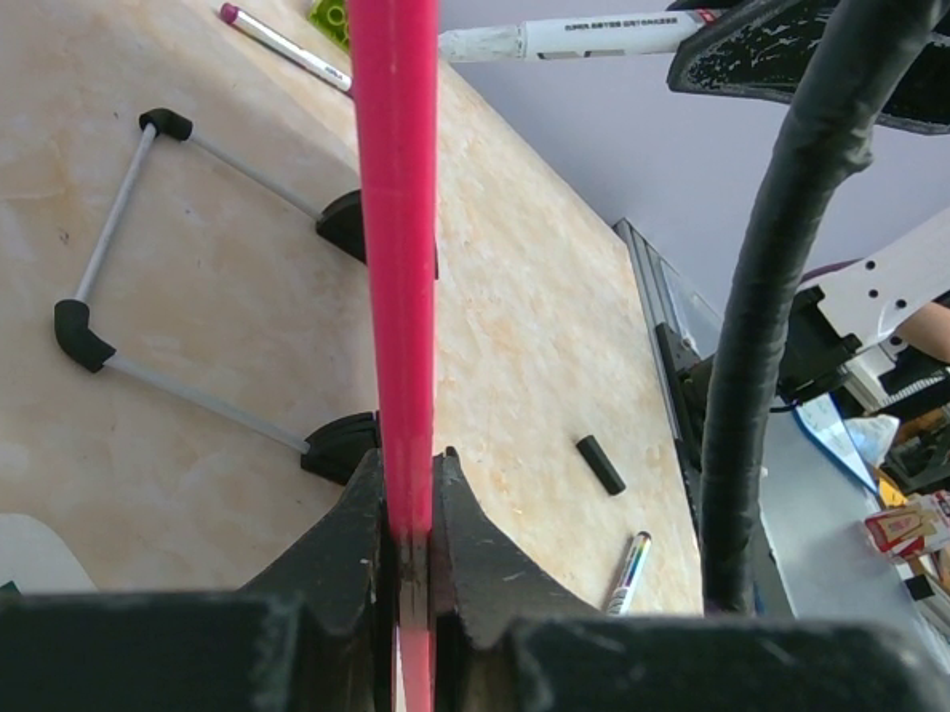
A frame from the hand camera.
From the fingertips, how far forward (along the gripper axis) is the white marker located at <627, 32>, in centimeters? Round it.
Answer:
12 cm
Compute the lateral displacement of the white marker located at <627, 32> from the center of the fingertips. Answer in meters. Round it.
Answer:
right by 0.06 m
